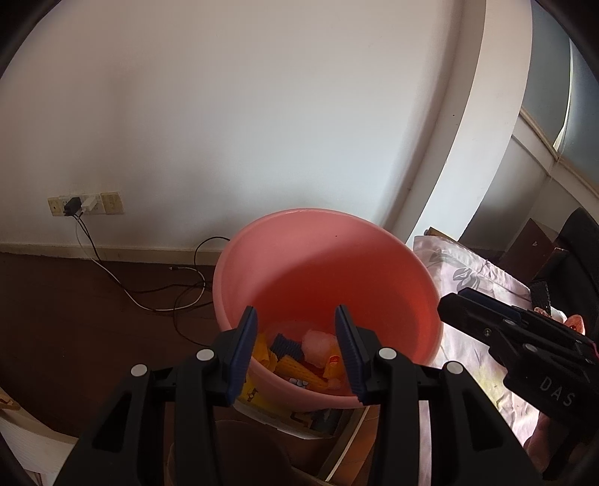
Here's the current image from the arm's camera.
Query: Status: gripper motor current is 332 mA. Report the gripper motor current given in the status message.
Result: 332 mA
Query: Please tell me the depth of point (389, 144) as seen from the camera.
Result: That's 601 mm.
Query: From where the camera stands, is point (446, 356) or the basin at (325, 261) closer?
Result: Looks like point (446, 356).
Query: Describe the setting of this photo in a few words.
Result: Indoors, in a room with a dark brown floor
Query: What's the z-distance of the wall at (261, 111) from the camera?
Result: 505 mm from the camera.
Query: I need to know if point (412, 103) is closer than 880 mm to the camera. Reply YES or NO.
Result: YES
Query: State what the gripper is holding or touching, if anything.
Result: The gripper isn't holding anything.
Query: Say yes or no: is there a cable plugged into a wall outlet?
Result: Yes, there is.
